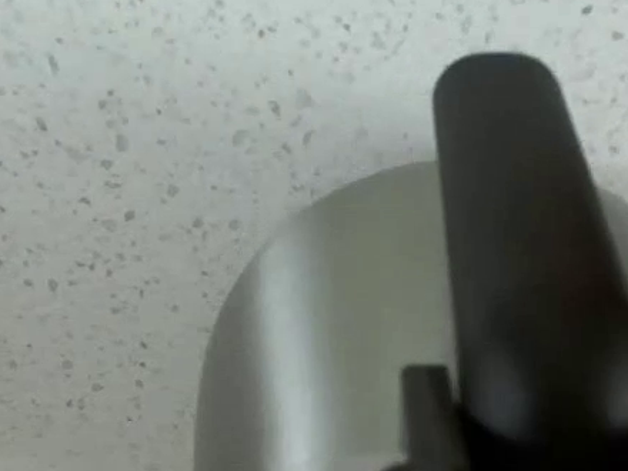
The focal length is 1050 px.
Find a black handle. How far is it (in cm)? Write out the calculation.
Location: (545, 321)
Edges: (448, 260), (612, 243)
Apparent size = √((612 − 448)² + (260 − 243)²) = 165 px
Physical size ≈ 2.5 cm
Depth = focal length × physical size / apparent size = 1050 × 2.5 / 165 = 15.9 cm
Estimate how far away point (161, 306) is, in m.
0.323
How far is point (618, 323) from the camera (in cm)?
14.8
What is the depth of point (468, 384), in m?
0.150
